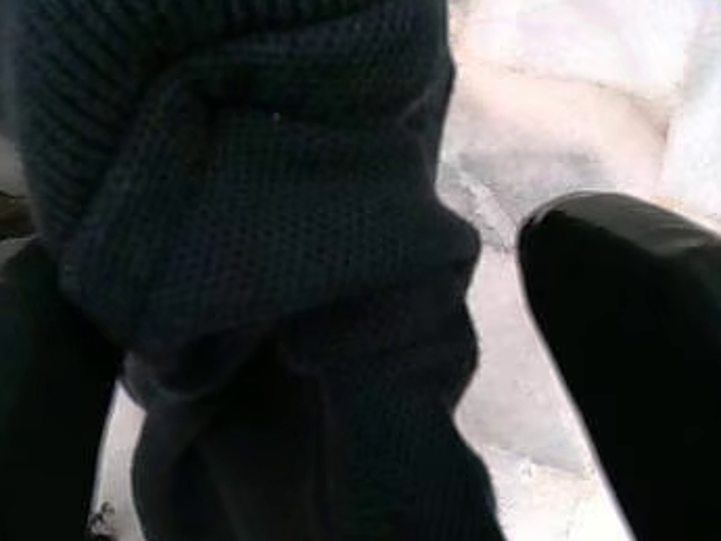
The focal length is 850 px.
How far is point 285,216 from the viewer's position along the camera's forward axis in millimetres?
75

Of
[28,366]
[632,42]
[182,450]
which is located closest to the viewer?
[28,366]

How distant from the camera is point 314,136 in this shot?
75mm

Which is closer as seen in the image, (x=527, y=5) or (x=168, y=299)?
(x=168, y=299)

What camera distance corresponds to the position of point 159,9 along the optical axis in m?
0.066

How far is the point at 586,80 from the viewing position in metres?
0.913

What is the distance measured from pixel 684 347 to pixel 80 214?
53 millimetres

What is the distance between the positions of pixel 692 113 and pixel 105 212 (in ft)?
3.040

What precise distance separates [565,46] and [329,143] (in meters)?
0.905

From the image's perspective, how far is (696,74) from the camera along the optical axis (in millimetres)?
922

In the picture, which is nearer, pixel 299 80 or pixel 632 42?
pixel 299 80

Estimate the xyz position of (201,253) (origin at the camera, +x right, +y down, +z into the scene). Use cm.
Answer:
(-1.4, -0.2, 7.4)

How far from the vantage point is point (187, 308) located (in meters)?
0.074

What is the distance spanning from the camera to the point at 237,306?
7.5 cm

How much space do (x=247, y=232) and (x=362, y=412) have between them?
2.5 cm

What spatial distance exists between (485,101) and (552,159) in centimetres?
9.3

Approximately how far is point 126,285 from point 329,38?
2.7 cm

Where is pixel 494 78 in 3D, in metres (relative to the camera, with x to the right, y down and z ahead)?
(0.138, -0.203, 0.911)

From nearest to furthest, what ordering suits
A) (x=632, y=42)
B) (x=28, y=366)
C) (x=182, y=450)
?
(x=28, y=366), (x=182, y=450), (x=632, y=42)

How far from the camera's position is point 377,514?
89 mm

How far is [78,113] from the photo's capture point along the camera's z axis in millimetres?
69

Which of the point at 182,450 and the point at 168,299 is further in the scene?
the point at 182,450

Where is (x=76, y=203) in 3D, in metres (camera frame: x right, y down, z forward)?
(-0.025, -0.006, 0.072)
